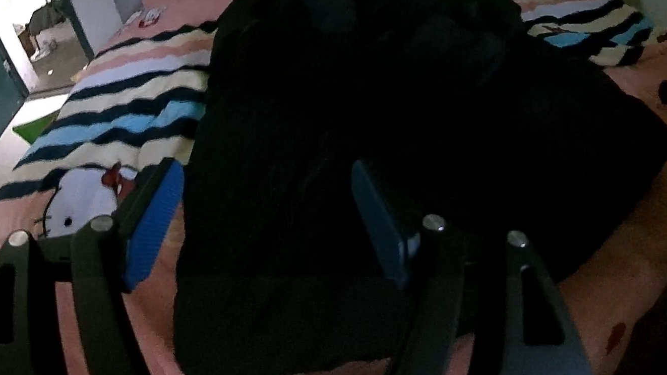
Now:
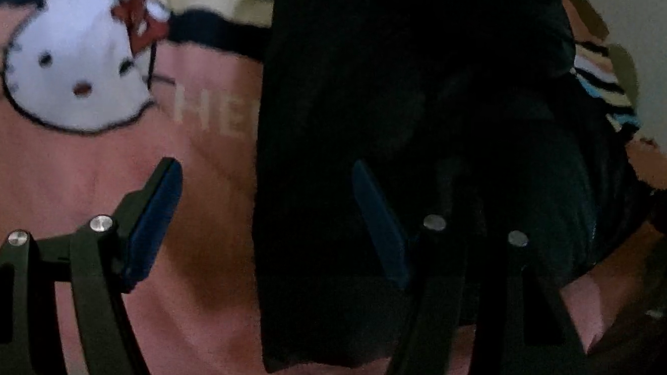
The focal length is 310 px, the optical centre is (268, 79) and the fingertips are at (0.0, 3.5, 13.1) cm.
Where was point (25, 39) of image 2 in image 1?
[52, 210]
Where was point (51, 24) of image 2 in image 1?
[66, 198]
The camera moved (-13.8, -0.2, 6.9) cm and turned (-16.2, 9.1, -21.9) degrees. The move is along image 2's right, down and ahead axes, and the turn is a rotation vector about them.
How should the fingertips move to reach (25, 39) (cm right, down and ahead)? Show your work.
In image 1: (52, 210)
Lens distortion: too large to triangulate
Depth ≈ 18.1 cm
Right of the camera ≈ -18.5 cm
Down from the camera ≈ -3.1 cm
From the fingertips = (right, down, depth) − fingertips = (-18.5, -3.1, 18.1) − (0.0, 3.5, 13.1) = (-18.5, -6.6, 5.0) cm
Would the fingertips close on that exact spot? no
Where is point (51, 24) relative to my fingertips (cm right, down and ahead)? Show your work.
In image 1: (66, 198)
Lens distortion: too large to triangulate
Depth ≈ 19.4 cm
Right of the camera ≈ -16.8 cm
Down from the camera ≈ -4.2 cm
From the fingertips = (right, down, depth) − fingertips = (-16.8, -4.2, 19.4) − (0.0, 3.5, 13.1) = (-16.8, -7.7, 6.3) cm
Would the fingertips close on that exact spot? no
